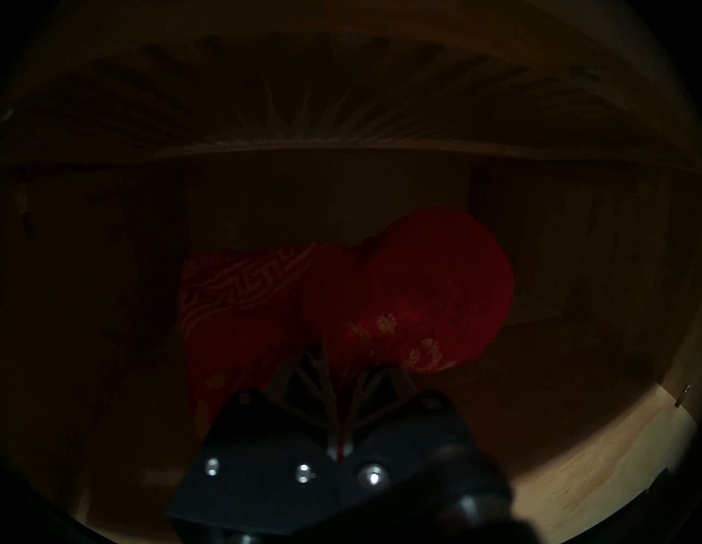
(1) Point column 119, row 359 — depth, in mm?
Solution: Point column 119, row 359 sits about 153 millimeters away.
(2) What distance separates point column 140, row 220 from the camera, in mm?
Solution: Roughly 190 millimeters from the viewpoint.
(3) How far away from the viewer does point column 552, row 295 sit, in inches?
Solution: 9.8 inches from the camera.
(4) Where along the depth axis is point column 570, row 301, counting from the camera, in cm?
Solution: Its depth is about 23.0 centimeters.
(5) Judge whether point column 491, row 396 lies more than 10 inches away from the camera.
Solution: No.
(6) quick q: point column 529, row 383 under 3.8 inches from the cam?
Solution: No.
